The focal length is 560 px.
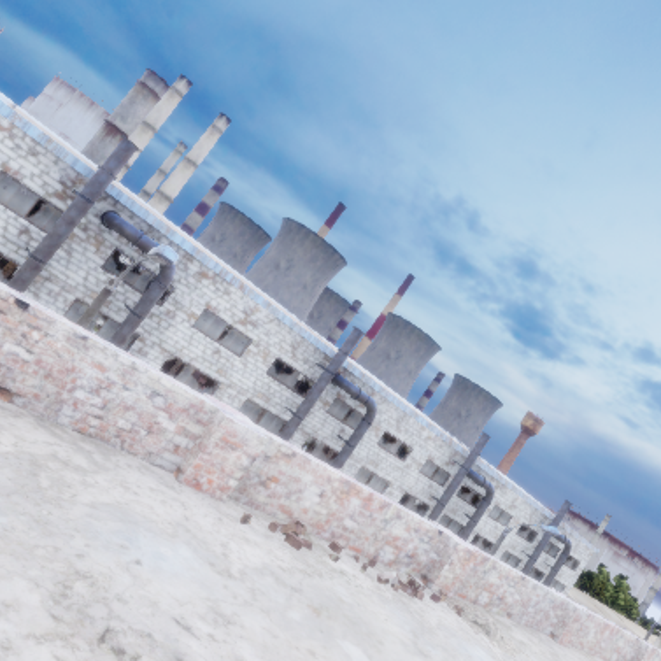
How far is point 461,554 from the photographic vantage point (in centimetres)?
832

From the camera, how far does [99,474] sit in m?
4.76

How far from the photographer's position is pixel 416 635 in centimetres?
583

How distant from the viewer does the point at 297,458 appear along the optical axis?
6608mm

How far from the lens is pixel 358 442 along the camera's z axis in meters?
31.0

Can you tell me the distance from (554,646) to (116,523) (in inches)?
378

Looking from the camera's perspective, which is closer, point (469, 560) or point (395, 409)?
point (469, 560)

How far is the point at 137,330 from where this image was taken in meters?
25.0

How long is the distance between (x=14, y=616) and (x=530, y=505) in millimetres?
45718

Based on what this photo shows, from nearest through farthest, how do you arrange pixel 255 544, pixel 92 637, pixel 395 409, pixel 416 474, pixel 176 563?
pixel 92 637
pixel 176 563
pixel 255 544
pixel 395 409
pixel 416 474

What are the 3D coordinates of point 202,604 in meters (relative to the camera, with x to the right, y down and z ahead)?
(-0.83, 1.82, 3.78)

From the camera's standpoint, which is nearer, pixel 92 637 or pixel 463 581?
pixel 92 637

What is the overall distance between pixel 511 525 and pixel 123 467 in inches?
1686

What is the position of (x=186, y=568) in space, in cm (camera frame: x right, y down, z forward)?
(-101, 172, 411)

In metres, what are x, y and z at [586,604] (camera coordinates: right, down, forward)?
(33.83, 35.97, 69.86)

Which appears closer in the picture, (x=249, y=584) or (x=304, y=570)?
(x=249, y=584)

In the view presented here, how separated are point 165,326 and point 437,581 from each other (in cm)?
1978

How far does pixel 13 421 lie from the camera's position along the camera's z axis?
4.71m

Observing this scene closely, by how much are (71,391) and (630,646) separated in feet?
46.9

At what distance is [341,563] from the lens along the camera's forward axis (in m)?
6.59

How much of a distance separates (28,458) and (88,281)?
822 inches

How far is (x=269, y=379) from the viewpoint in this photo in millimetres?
28683

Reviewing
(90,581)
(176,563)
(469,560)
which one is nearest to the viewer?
(90,581)
